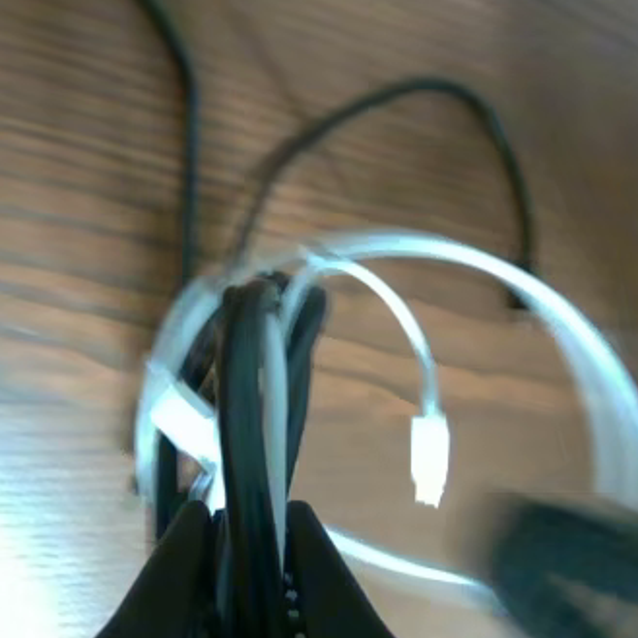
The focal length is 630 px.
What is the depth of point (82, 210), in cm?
21.6
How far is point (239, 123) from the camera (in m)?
0.236
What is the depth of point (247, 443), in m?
0.077
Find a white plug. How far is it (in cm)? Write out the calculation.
Pixel: (431, 431)
Opposite edges: (431, 412), (431, 505)
Apparent span = 505 - 412 = 93 px
Real span ≈ 4.6 cm
Distance = focal length × real span / apparent span = 630 × 4.6 / 93 = 31.2 cm
